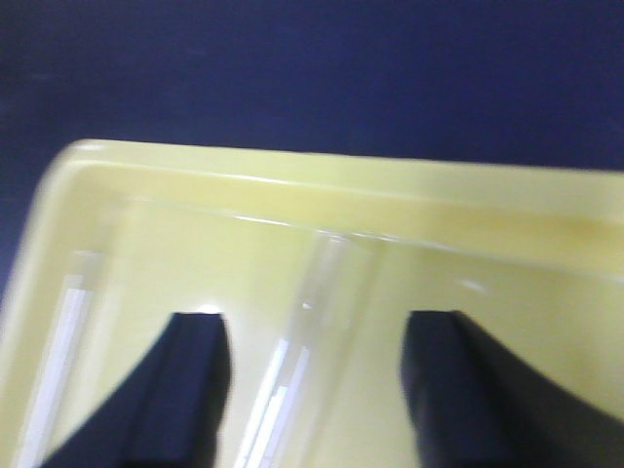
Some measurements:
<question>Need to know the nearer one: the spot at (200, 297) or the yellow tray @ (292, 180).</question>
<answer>yellow tray @ (292, 180)</answer>
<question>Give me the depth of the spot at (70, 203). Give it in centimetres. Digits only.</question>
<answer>27.3</answer>
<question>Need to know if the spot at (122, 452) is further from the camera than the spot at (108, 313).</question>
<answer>no</answer>
